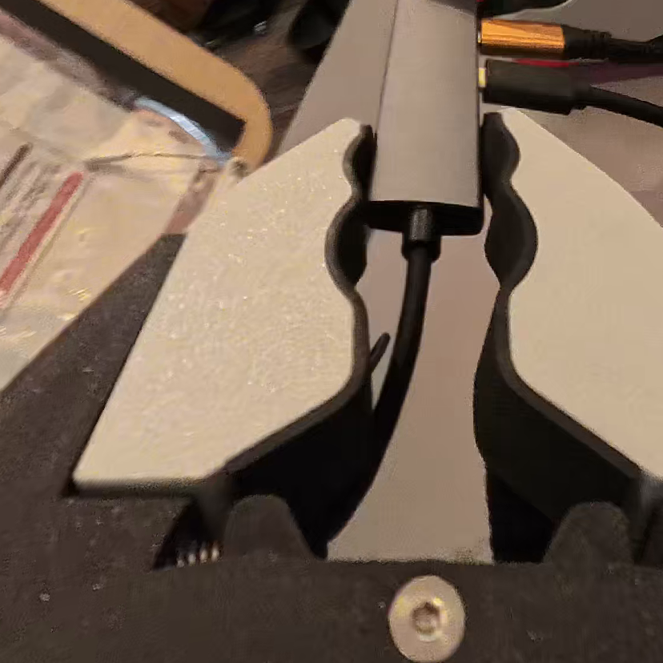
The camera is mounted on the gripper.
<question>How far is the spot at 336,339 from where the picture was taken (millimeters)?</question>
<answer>about 81 mm</answer>
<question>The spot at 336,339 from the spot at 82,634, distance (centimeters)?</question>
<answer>about 3.5 cm</answer>
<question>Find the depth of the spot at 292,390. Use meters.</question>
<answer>about 0.077 m</answer>
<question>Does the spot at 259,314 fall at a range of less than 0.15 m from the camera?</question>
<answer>yes</answer>
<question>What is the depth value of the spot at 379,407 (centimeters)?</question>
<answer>about 10.7 cm</answer>
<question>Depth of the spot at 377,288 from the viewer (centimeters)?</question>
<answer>about 51.3 cm</answer>
